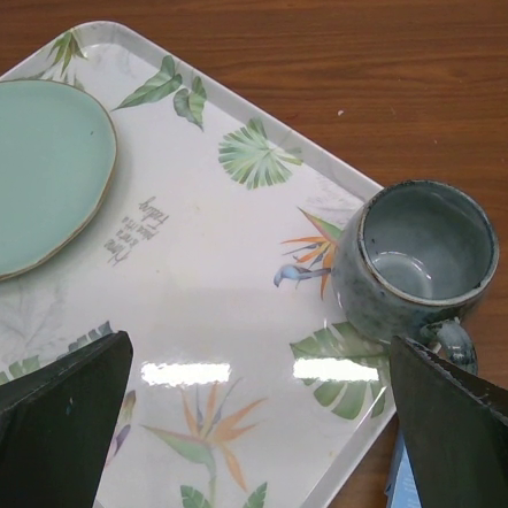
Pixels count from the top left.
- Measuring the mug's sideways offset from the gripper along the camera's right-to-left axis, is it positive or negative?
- Negative
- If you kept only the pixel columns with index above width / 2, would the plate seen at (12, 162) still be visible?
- No
